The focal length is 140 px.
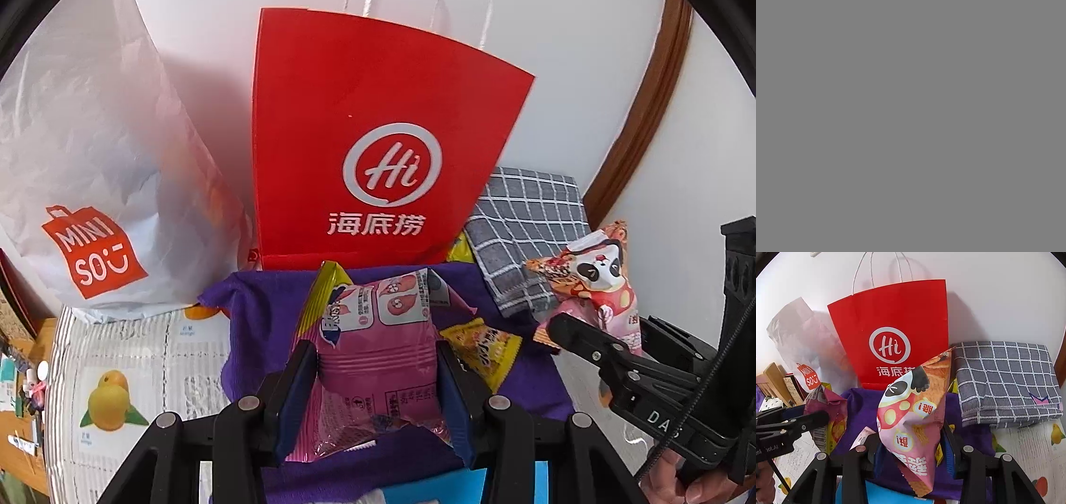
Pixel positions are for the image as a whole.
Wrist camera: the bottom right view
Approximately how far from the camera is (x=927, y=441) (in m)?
0.079

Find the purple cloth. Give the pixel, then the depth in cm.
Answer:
(859, 406), 33.7 cm

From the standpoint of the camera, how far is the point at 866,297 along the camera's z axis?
0.635 feet

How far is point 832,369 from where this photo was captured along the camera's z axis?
31.0cm

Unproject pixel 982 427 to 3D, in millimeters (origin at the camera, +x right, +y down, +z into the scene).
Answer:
(139, 94, 224)

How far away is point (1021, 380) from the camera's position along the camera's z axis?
10.45 inches

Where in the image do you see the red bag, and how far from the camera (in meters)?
[894, 331], 0.232 meters

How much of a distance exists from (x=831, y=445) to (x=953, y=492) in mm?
191

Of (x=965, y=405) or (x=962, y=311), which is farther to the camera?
(x=962, y=311)

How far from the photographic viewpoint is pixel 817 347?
265 millimetres

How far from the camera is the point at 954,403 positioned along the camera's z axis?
288mm

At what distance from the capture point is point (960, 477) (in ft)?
0.191

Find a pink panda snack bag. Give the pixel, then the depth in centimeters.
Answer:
[912, 415], 7.6 centimeters

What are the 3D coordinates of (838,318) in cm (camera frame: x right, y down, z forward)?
(-14.4, -12.0, 22.4)

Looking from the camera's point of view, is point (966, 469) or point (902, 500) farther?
point (902, 500)

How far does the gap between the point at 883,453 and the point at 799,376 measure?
43.8 cm

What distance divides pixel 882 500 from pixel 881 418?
15.8 centimetres

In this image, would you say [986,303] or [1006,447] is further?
[986,303]

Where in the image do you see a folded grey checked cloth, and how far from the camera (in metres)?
(1005, 382), 0.264 metres

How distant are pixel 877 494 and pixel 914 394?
0.578 ft

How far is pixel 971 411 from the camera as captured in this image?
232 mm
